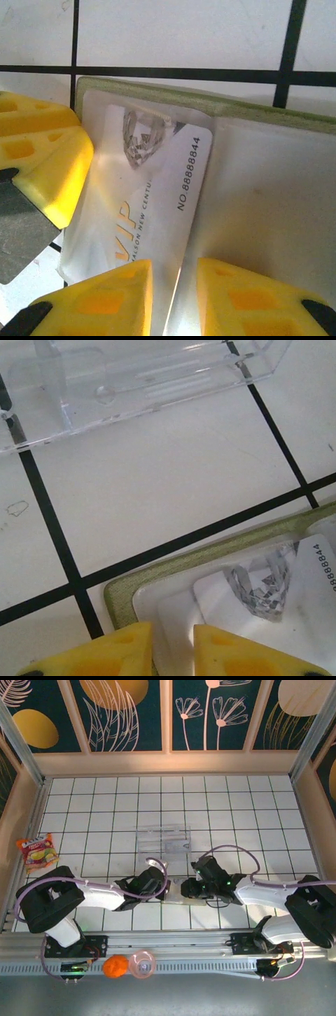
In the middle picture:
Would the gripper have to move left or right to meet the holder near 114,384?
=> left
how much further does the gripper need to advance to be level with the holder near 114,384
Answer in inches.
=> 2.4
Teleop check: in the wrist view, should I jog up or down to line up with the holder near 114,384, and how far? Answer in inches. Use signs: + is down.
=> -2.7
